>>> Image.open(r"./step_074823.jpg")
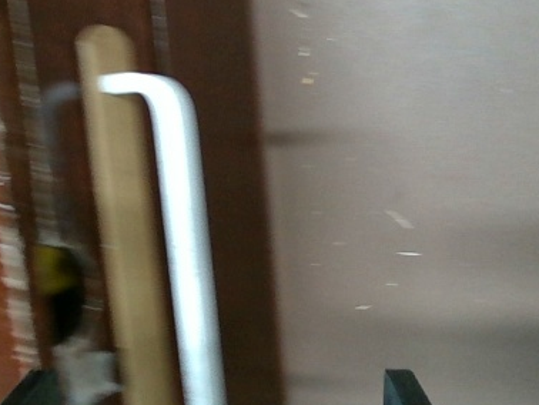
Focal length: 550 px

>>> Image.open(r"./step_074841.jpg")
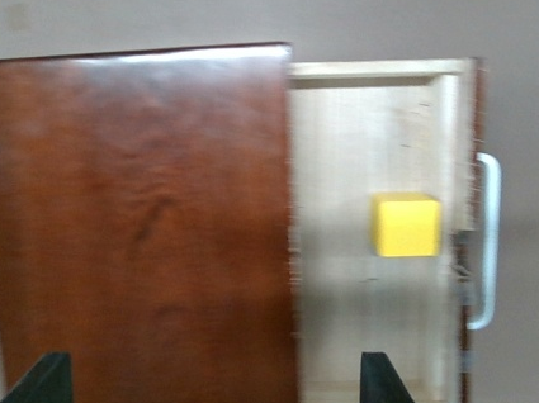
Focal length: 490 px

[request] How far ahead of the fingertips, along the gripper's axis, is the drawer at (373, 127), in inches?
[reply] 11.9
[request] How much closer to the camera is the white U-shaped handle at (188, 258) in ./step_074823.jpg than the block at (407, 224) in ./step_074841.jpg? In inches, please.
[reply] 8.3
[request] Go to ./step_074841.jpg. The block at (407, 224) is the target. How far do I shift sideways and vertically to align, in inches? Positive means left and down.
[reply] (-5.8, -0.2)
